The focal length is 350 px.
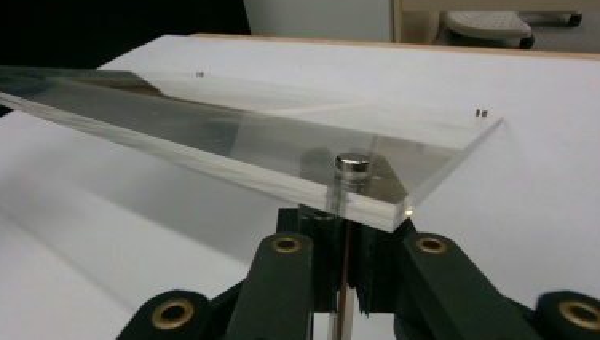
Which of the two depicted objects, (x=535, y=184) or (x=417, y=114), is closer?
(x=535, y=184)

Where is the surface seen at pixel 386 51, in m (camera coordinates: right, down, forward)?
(0.097, -0.132, 0.383)

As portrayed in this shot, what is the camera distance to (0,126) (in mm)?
421

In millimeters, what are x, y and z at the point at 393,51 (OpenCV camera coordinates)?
(104, -131, 380)

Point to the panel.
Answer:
(211, 136)

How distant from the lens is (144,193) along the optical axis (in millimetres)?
265

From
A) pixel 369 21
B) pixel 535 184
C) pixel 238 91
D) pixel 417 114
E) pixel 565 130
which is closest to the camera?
pixel 535 184

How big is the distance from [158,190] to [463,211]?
212 mm

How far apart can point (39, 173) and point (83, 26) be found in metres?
0.873

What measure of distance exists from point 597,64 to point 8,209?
501 millimetres

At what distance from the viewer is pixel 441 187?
214 millimetres

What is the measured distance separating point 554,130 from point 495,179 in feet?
0.224

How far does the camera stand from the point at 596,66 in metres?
0.283

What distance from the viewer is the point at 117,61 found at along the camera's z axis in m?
0.541

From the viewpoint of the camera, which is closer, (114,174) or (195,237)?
(195,237)

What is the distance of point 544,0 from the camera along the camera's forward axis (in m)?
1.073

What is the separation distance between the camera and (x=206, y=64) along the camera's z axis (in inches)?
17.91

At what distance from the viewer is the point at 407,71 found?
0.339 meters
